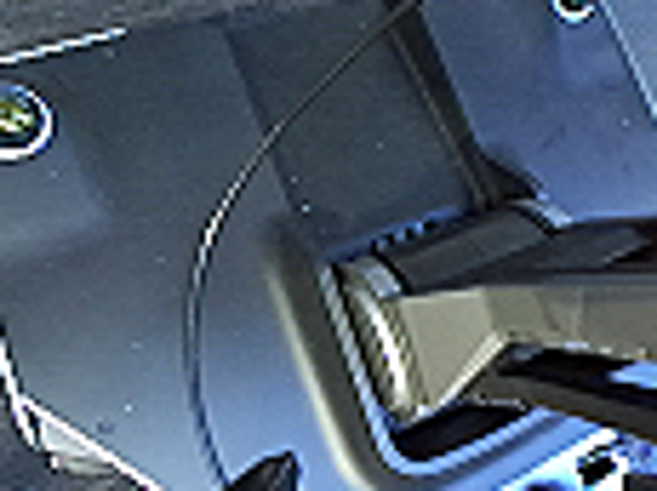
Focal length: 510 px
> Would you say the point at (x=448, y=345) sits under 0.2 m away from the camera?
no
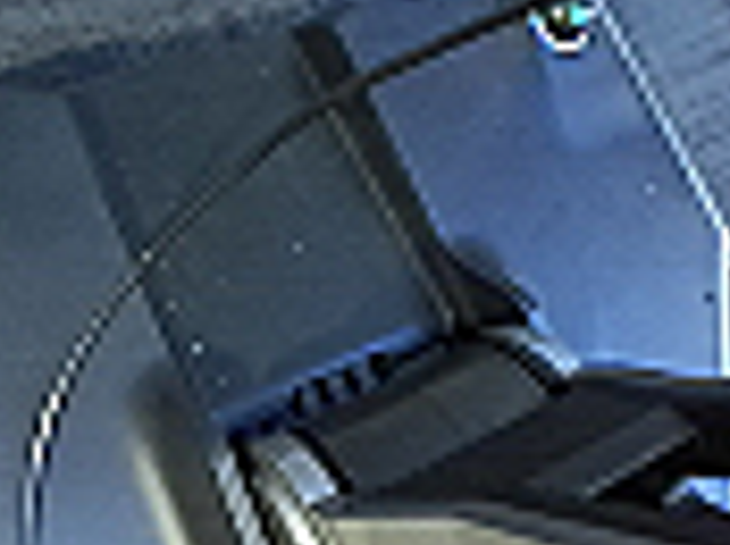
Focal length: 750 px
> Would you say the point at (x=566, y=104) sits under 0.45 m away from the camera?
no
